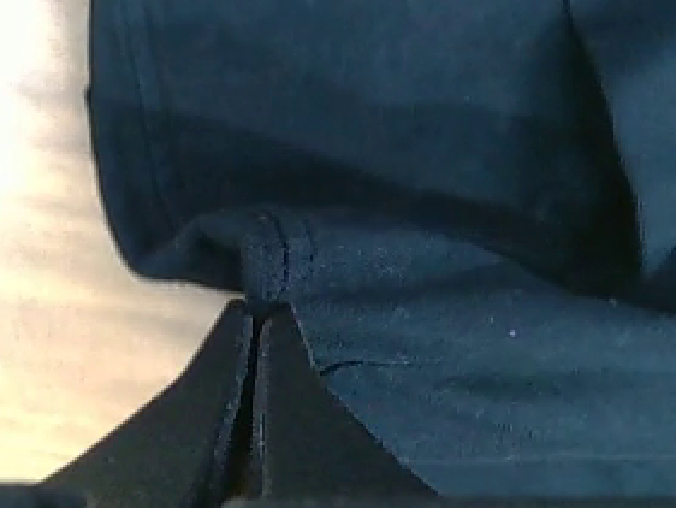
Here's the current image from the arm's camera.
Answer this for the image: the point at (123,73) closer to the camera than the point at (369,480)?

No

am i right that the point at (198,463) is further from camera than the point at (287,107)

No

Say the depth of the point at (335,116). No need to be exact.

20 centimetres

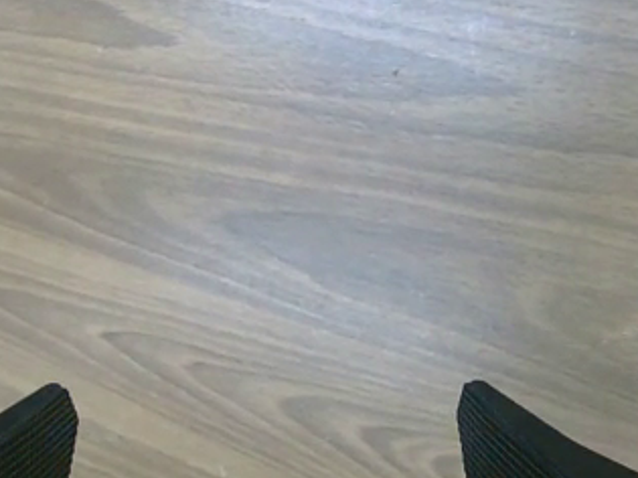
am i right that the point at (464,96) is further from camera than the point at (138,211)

No

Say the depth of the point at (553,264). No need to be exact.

26 centimetres

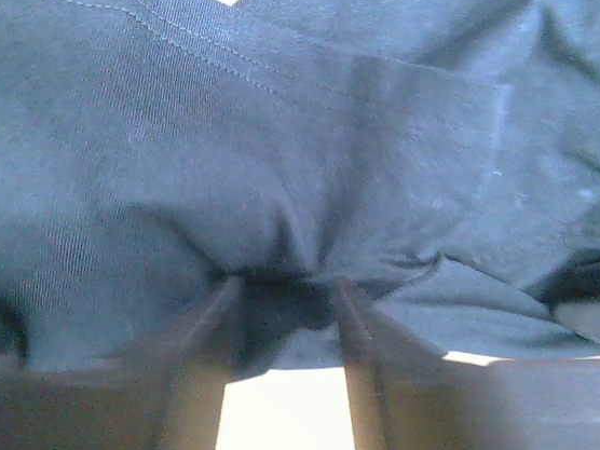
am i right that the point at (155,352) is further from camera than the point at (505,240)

No

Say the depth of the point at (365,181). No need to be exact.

15 centimetres

